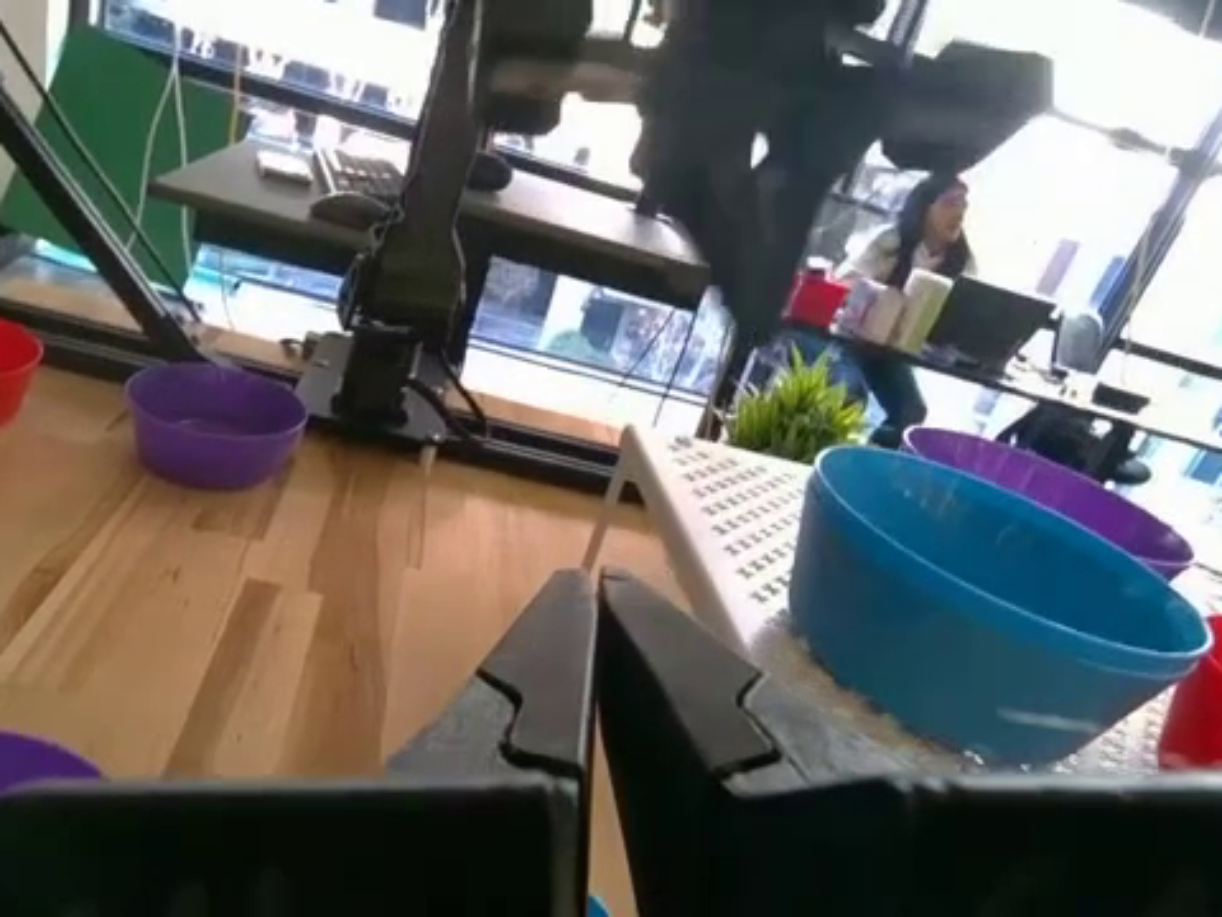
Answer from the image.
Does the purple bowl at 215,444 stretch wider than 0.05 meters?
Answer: Yes.
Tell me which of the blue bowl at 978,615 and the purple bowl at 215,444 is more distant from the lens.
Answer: The purple bowl.
